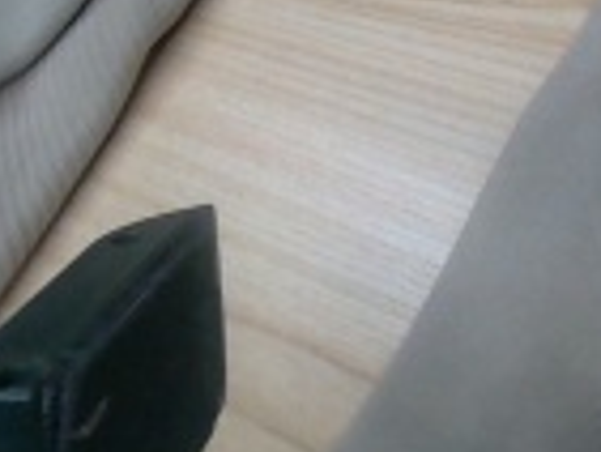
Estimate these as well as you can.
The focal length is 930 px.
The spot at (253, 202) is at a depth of 19 cm.
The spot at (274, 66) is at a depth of 20 cm.
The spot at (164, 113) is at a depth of 21 cm.
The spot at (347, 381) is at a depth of 16 cm.
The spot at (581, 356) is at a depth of 14 cm.
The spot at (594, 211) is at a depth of 15 cm.
